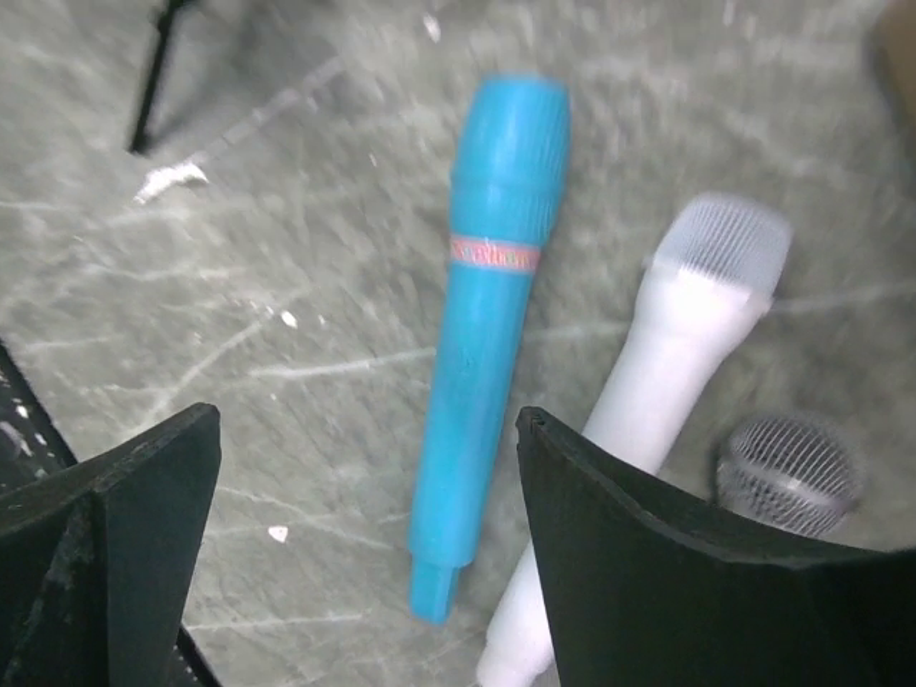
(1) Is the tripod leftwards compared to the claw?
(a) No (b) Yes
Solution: b
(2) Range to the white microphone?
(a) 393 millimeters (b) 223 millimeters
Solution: b
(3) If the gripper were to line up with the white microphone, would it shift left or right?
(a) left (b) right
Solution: b
